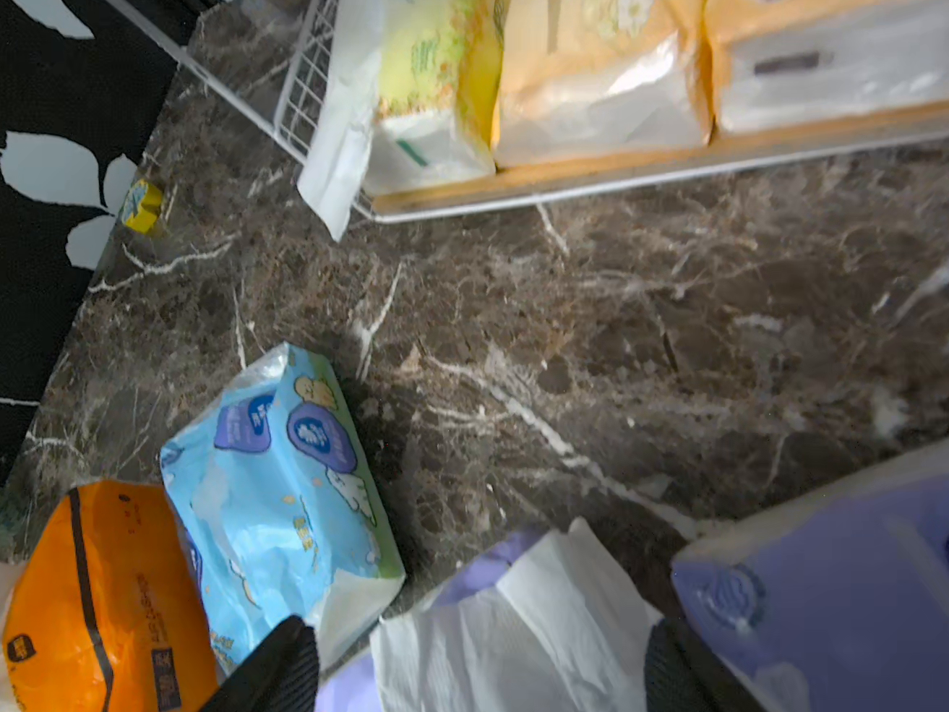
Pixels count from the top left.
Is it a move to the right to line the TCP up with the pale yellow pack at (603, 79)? Yes.
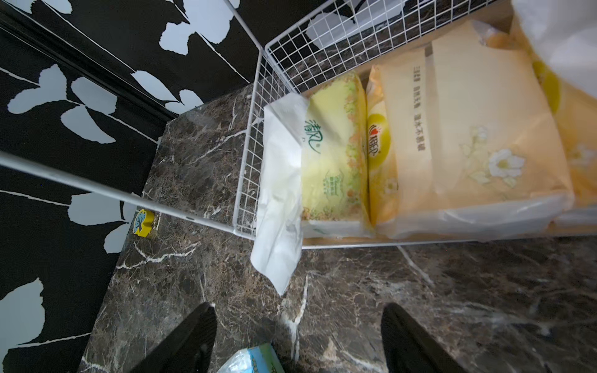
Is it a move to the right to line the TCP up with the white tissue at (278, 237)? No.
